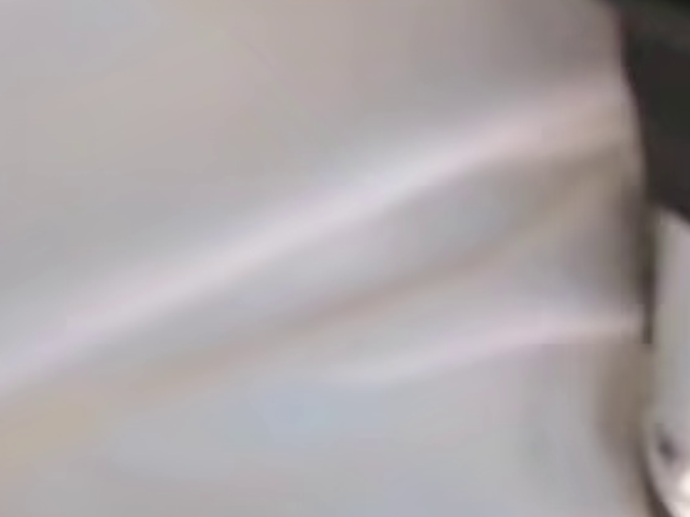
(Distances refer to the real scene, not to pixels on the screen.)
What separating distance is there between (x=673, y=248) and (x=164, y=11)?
0.219 ft

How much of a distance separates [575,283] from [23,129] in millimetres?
74

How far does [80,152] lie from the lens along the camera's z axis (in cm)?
9.8

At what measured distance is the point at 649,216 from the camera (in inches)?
3.84

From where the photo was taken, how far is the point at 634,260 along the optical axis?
104 mm

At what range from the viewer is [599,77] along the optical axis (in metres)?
0.097

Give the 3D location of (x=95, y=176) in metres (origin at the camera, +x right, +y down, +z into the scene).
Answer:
(-0.031, -0.010, 0.098)

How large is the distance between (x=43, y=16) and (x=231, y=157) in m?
0.028

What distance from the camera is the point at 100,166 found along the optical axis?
0.322ft

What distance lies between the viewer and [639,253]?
0.104 meters

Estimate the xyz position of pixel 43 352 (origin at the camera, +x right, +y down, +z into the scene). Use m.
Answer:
(-0.039, 0.012, 0.105)

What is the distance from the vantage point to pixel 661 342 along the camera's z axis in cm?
9.4

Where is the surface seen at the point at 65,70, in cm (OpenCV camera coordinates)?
(-3.4, -2.3, 9.5)

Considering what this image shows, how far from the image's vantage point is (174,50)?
9.5 centimetres

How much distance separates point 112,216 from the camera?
99 mm
